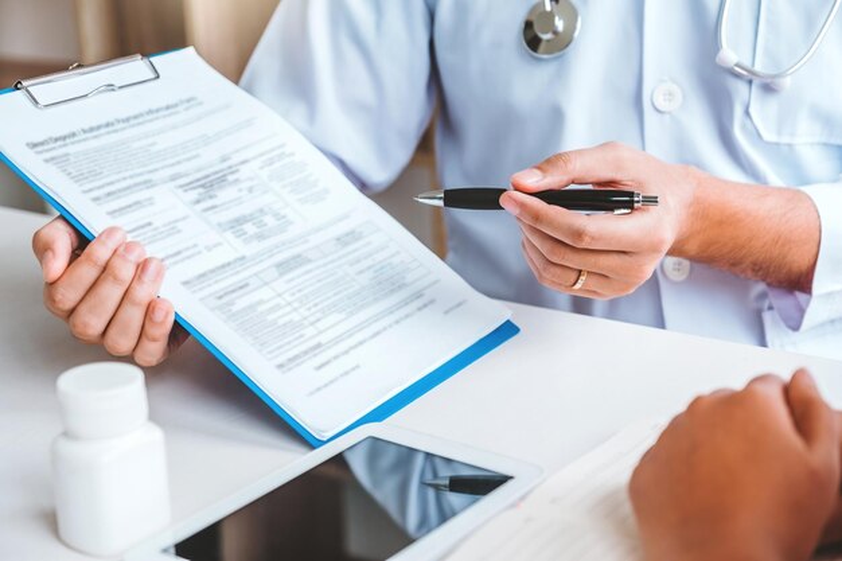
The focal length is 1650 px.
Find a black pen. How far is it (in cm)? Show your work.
Pixel: (550, 198)
Opposite edges: (416, 198), (655, 201)
Apparent size = sqrt((655 - 416)^2 + (201 - 198)^2) = 239 px
Real size ≈ 14.4 cm
Depth = focal length * real size / apparent size = 1650 * 14.4 / 239 = 99.4 cm
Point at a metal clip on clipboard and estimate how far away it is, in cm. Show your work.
Pixel: (89, 71)
Opposite edges: (16, 89), (155, 67)
Apparent size = sqrt((155 - 16)^2 + (89 - 67)^2) = 141 px
Real size ≈ 8.8 cm
Depth = focal length * real size / apparent size = 1650 * 8.8 / 141 = 103.0 cm
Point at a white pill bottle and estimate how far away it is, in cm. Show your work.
Pixel: (108, 460)
Opposite edges: (102, 362), (112, 556)
Apparent size = sqrt((112 - 102)^2 + (556 - 362)^2) = 194 px
Real size ≈ 9.3 cm
Depth = focal length * real size / apparent size = 1650 * 9.3 / 194 = 79.1 cm
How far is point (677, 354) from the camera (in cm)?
100.4
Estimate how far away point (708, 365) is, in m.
0.989
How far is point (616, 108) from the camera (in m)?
1.221
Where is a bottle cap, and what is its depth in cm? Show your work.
Pixel: (102, 400)
Opposite edges: (59, 404), (145, 396)
Apparent size = sqrt((145 - 59)^2 + (404 - 396)^2) = 86 px
Real size ≈ 4.1 cm
Depth = focal length * real size / apparent size = 1650 * 4.1 / 86 = 78.7 cm
